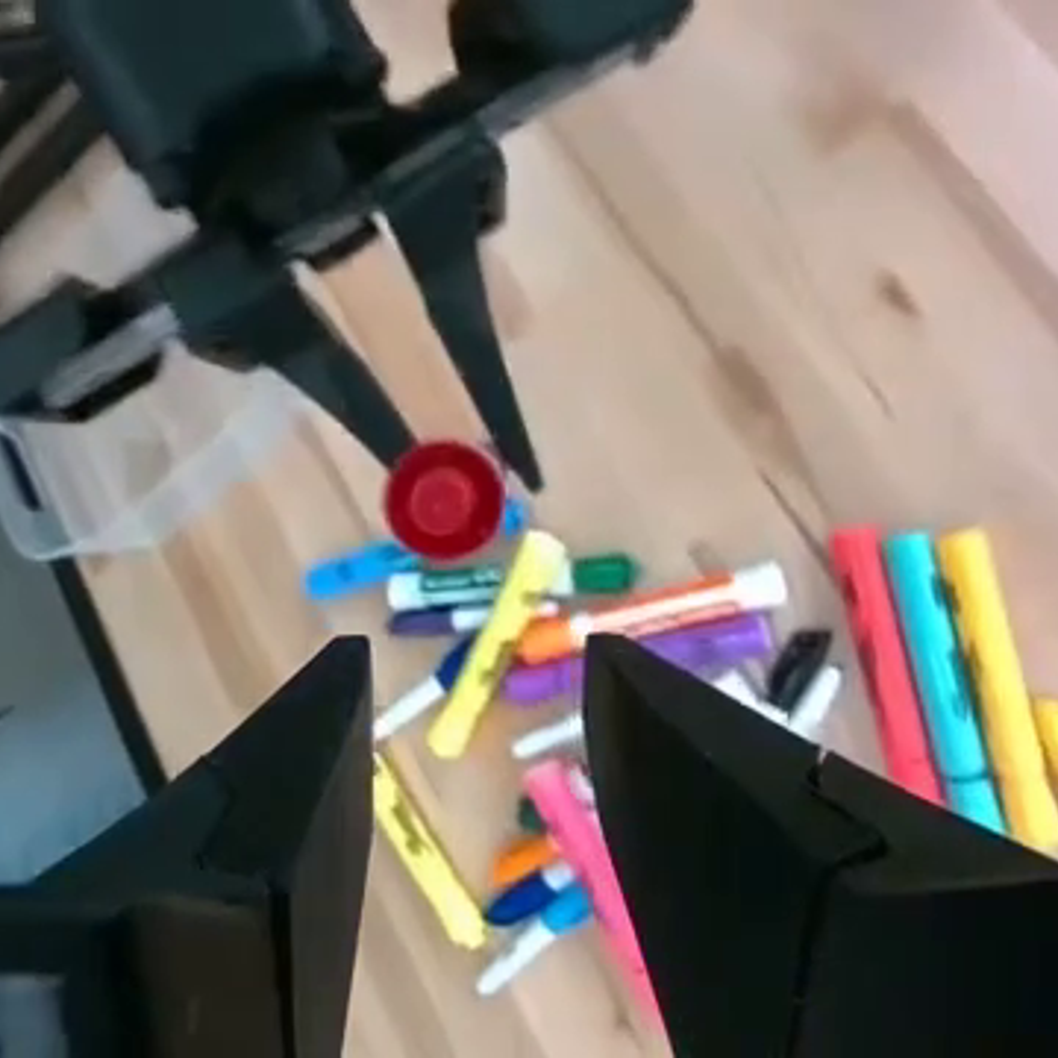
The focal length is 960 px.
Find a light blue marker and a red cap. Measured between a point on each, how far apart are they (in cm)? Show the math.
Light blue marker: at (936, 659), depth ≈ 36.2 cm
Red cap: at (448, 480), depth ≈ 14.4 cm
Gap in the image plane ≈ 20.3 cm
Depth gap = 36.2 − 14.4 = 21.8 cm
Distance = √(gap in the image plane² + depth gap²) = √(20.3² + 21.8²) = 29.8 cm
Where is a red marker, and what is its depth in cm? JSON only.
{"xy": [859, 542], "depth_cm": 37.7}
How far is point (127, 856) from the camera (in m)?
0.060
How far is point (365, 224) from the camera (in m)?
0.242
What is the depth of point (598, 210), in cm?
45.1
